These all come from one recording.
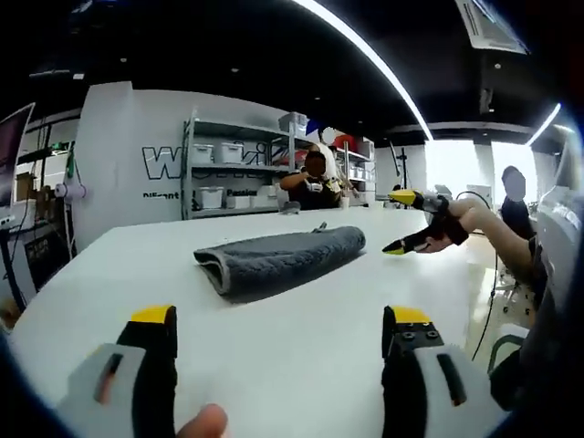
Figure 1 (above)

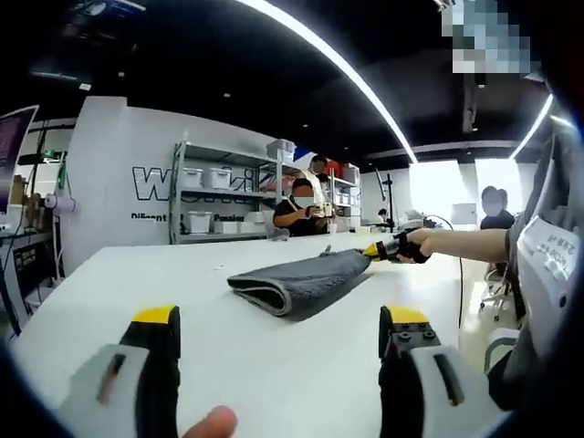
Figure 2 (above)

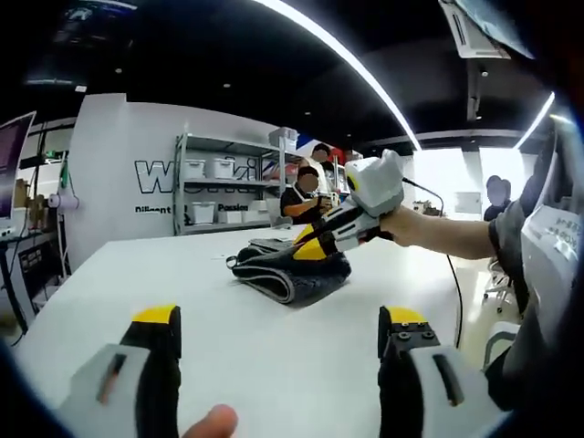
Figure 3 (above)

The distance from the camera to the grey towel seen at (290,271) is 31 cm.
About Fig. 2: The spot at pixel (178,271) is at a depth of 48 cm.
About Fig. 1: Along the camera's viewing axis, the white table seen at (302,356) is 14 cm out.
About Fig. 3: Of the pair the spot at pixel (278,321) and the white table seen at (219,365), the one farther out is the spot at pixel (278,321).
